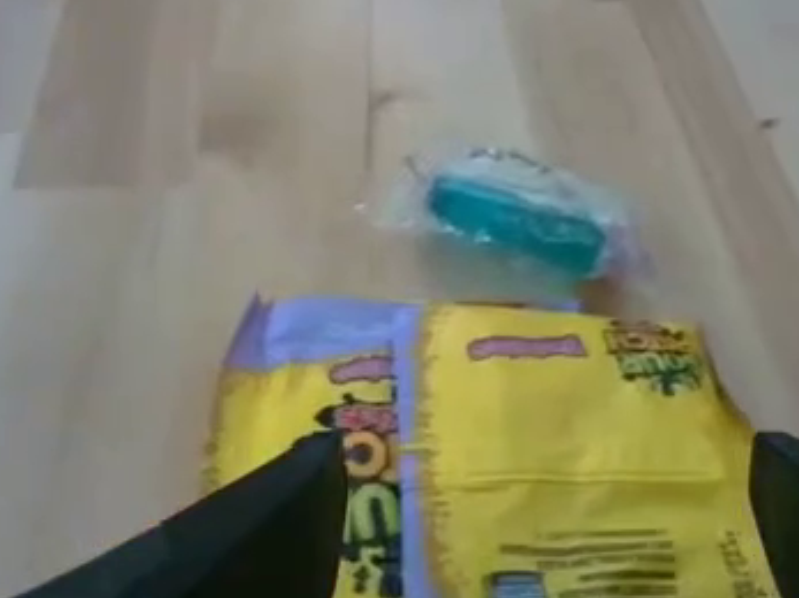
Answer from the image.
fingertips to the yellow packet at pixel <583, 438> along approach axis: 2.8 centimeters.
